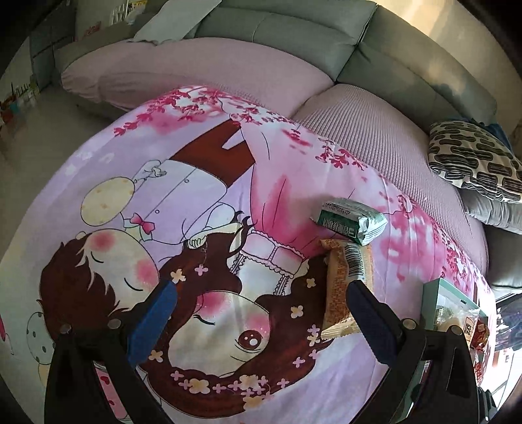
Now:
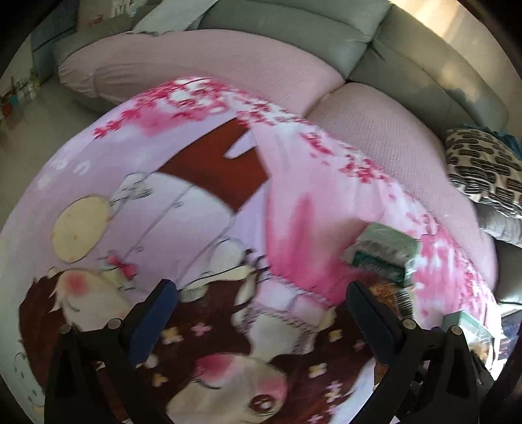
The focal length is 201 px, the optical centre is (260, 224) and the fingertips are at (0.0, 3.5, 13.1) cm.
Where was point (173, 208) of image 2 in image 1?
[182, 183]
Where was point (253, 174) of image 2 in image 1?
[243, 160]
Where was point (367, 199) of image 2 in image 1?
[339, 179]
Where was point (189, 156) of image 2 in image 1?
[194, 148]
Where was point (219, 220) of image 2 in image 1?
[216, 191]
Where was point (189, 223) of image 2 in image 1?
[194, 193]
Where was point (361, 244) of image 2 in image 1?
[323, 205]
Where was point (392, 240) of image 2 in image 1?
[355, 206]
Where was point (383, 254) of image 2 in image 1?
[340, 212]
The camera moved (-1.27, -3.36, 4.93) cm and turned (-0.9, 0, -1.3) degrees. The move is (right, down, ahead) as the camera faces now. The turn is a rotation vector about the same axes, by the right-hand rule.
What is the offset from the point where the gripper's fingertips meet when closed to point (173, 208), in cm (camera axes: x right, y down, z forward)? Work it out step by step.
Match in image 1: (182, 183)
Lens distortion: small
Corrected for the turn = (182, 183) rotated by (0.9, 0, 1.3) degrees = (183, 178)
Disparity in y = 178 - 208 = -30 px
Pixels from centre = 178 - 224 = -46 px
Depth = (focal length × move down - pixels from centre × move ahead) / disparity = (201 × (-3.36) - (-46) × 4.93) / (-30) = (-675.36 - (-226.78)) / (-30) = -448.58 / (-30) = 15.0 cm
Right of the camera ≈ -6.9 cm
Down from the camera ≈ -1.3 cm
Offset = (right, down, depth) - fingertips = (-6.9, -1.3, 15.0) - (0.0, 3.5, 13.1) = (-6.9, -4.8, 1.9) cm
Between the fingers? no
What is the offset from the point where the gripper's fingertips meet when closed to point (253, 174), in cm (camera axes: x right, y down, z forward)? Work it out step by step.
Match in image 1: (243, 160)
Lens distortion: too large to triangulate
Depth ≈ 17.3 cm
Right of the camera ≈ -0.5 cm
Down from the camera ≈ -4.5 cm
Offset = (right, down, depth) - fingertips = (-0.5, -4.5, 17.3) - (0.0, 3.5, 13.1) = (-0.5, -8.0, 4.2) cm
Between the fingers? no
